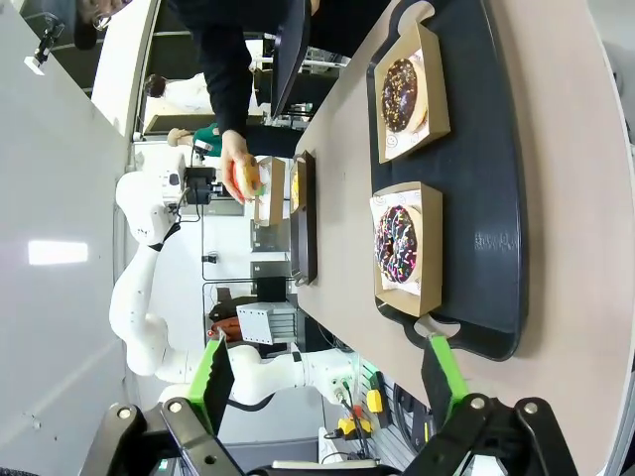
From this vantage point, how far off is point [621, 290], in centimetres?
Approximately 17.2 centimetres.
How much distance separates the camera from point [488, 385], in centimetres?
Approximately 30.2 centimetres.
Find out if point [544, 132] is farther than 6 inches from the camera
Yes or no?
Yes.
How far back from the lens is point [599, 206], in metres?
Approximately 0.189 metres.
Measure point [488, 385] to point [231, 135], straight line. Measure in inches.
Approximately 25.9 inches.
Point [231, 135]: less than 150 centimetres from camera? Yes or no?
Yes.
